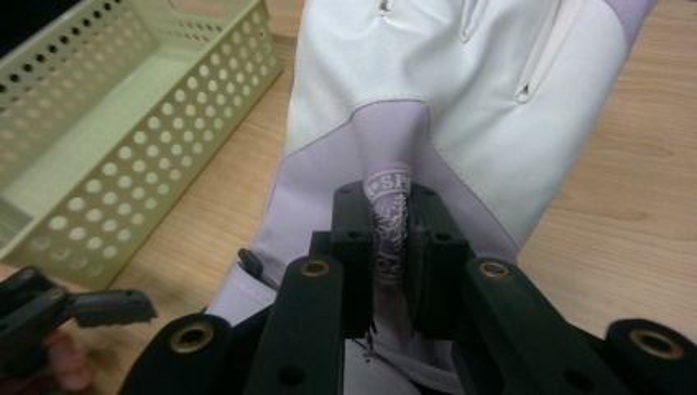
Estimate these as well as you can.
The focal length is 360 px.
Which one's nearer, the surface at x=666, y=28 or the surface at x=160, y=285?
The surface at x=160, y=285.
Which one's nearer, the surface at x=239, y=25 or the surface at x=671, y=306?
The surface at x=671, y=306.
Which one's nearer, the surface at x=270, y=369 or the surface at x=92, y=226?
The surface at x=270, y=369.
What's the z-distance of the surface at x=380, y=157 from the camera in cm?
9.5 centimetres.
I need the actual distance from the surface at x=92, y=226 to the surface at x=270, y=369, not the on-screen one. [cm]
25.6 centimetres.
